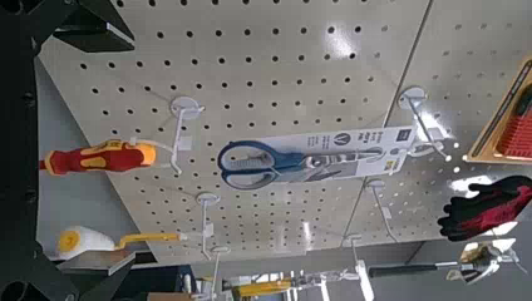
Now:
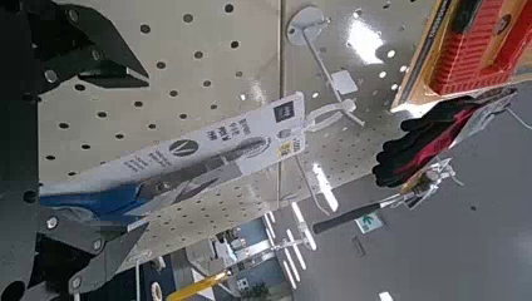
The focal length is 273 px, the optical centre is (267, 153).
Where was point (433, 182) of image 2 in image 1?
[494, 258]
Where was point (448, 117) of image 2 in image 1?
[513, 188]
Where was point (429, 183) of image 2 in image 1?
[490, 259]
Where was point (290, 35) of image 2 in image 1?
[400, 101]
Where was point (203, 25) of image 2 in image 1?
[353, 85]
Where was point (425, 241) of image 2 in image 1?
out of view
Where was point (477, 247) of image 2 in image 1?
out of view
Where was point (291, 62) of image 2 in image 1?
[395, 119]
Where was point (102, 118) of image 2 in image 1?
[272, 126]
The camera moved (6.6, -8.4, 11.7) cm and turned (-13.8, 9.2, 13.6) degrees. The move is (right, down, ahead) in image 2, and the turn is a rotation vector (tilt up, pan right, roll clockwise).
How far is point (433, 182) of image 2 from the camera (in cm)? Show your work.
In image 1: (494, 258)
Lens distortion: small
Without the rotation = (494, 258) rotated by (13.8, -9.2, -13.6) degrees = (430, 138)
Disparity in y = 138 - 182 = -44 px
Pixels from centre = 138 - 153 = -15 px
Depth = (focal length × move down - pixels from centre × move ahead) / disparity = (273 × (-8.4) - (-15) × 11.7) / (-44) = (-2293.2 - (-175.5)) / (-44) = -2117.7 / (-44) = 48.1 cm
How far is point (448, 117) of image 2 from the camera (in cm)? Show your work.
In image 1: (513, 188)
Lens distortion: small
Without the rotation = (513, 188) rotated by (13.8, -9.2, -13.6) degrees = (441, 74)
Disparity in y = 74 - 117 = -43 px
Pixels from centre = 74 - 153 = -79 px
Depth = (focal length × move down - pixels from centre × move ahead) / disparity = (273 × (-8.4) - (-79) × 11.7) / (-43) = (-2293.2 - (-924.3)) / (-43) = -1368.9 / (-43) = 31.8 cm
